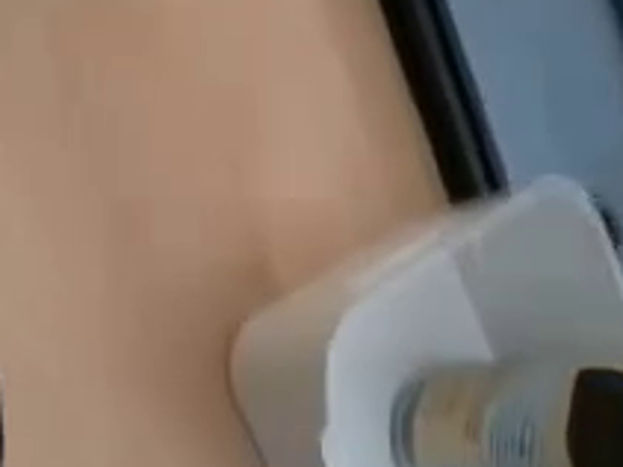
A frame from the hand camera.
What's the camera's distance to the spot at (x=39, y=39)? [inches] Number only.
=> 13.4
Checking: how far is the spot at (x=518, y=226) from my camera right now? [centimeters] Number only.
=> 39.5
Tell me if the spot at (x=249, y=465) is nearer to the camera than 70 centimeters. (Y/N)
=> Y
